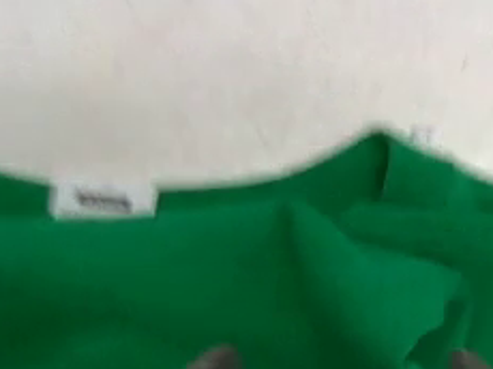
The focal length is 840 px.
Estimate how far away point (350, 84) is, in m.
0.271
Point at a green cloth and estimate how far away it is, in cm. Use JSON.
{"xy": [371, 260], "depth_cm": 22.8}
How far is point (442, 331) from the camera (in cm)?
23.1
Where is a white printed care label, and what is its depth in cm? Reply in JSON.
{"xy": [78, 200], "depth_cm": 26.1}
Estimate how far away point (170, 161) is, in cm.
26.4
